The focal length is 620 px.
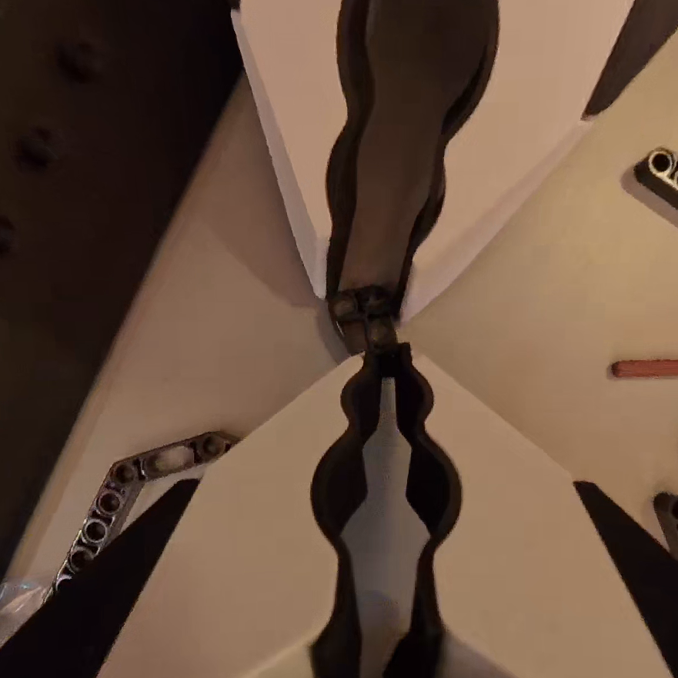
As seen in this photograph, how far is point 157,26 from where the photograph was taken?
0.155 m

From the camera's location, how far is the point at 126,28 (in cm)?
15.5

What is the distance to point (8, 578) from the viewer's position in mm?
162

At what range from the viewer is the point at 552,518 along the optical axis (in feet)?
0.270

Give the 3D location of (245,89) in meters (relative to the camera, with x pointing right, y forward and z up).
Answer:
(-0.022, 0.171, 0.061)

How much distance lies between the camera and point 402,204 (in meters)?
0.167

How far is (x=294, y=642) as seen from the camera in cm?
6.6

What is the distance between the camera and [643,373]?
155 millimetres

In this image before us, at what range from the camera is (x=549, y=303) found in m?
0.163

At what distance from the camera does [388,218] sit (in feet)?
0.546
